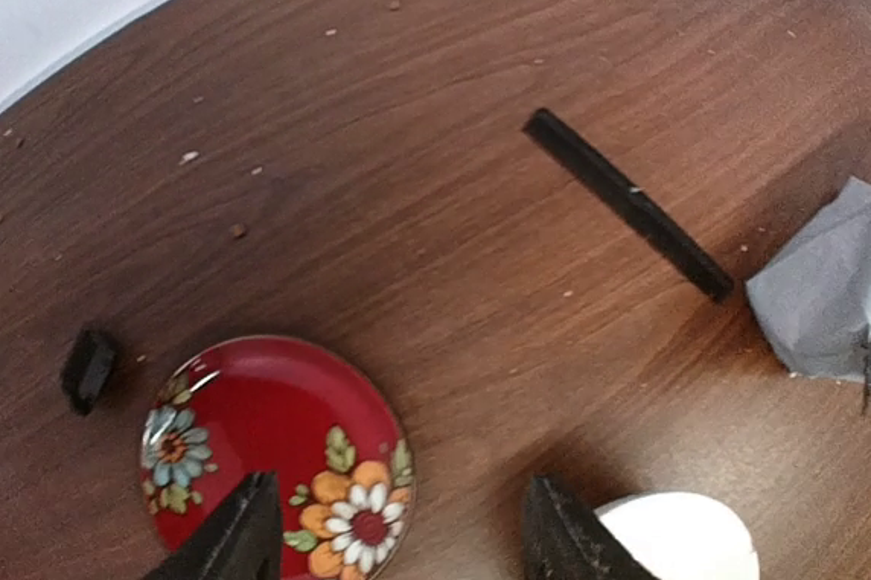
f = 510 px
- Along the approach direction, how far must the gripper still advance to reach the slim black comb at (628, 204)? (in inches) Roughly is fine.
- 9 in
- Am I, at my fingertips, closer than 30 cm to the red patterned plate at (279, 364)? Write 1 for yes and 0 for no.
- 1
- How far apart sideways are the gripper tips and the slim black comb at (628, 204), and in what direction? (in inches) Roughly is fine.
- 6 in right
